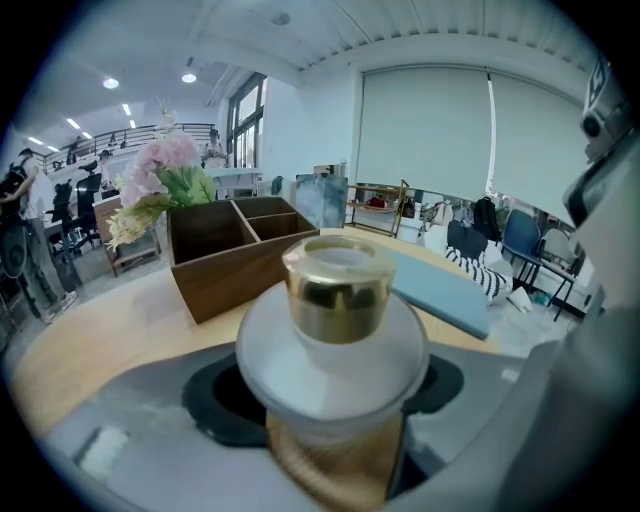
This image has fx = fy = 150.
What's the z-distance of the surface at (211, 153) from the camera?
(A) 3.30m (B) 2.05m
(B)
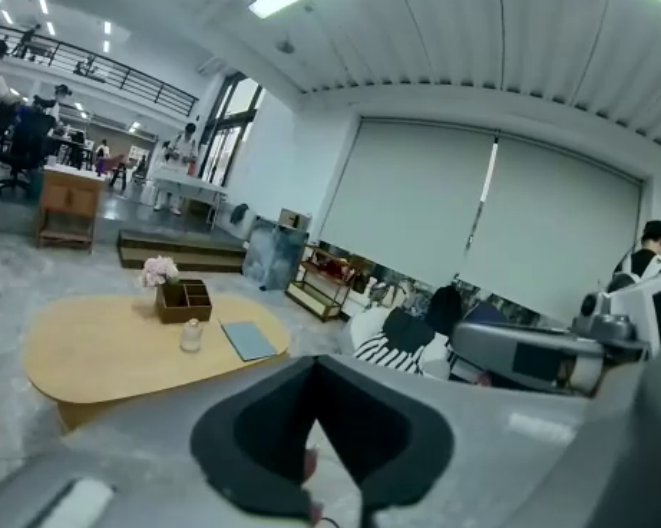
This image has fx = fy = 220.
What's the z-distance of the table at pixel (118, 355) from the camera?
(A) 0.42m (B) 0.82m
(A)
